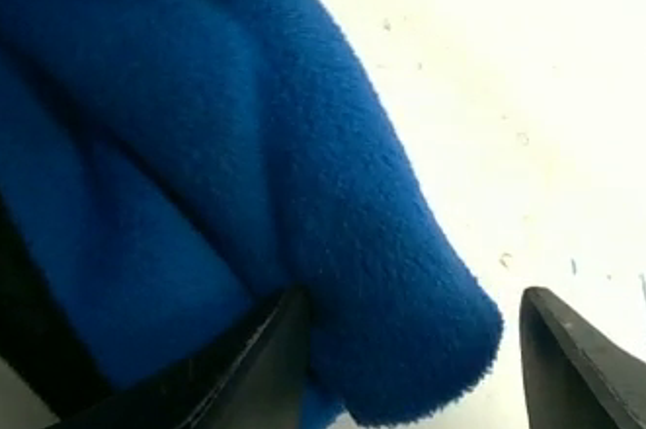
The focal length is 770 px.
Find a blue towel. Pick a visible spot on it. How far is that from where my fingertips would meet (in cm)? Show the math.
Where the fingertips would meet: pixel (412, 307), depth: about 14.9 cm
Blue towel: pixel (176, 123), depth: about 12.9 cm
Ahead = object depth - fingertip depth = 12.9 - 14.9 = -2.0 cm
Right of the fingertips: about -3.9 cm
Down from the fingertips: about -3.3 cm
Distance = sqrt(ahead^2 + right^2 + down^2) = sqrt((-2.0)^2 + (-3.9)^2 + (-3.3)^2) = 5.5 cm
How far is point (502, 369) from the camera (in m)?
0.226
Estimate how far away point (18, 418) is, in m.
0.142
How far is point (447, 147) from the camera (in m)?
0.207
